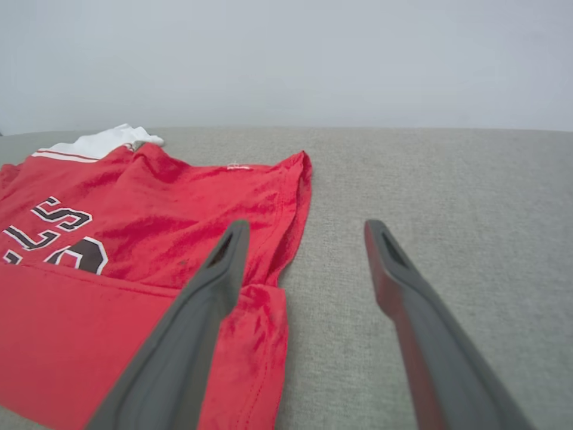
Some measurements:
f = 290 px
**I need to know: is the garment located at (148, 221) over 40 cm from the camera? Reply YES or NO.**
NO

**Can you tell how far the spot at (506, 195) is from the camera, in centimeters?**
The depth is 24.5 cm.

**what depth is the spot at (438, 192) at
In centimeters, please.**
Depth: 25.6 cm.

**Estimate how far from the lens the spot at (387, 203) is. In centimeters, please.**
About 25.2 cm from the camera.

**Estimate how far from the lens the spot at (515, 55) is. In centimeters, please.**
40.4 cm.

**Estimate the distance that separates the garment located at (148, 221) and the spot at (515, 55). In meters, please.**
Best guess: 0.539 m.

